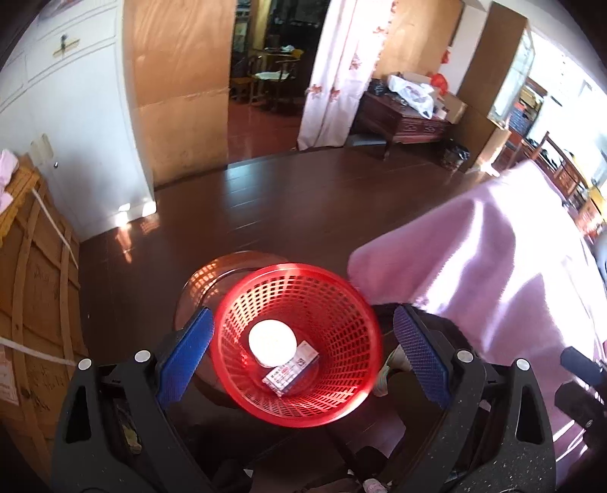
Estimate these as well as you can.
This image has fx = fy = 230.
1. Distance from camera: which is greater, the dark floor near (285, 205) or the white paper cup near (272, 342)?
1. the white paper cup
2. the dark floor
2
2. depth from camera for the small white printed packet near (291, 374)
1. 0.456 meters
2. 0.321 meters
2
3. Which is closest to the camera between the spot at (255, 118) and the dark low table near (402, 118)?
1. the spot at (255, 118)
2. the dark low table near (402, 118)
2
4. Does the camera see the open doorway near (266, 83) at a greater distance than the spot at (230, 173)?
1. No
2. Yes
2
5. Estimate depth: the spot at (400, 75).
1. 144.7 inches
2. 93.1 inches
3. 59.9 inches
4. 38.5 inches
3
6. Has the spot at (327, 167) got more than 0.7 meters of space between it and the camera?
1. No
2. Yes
2
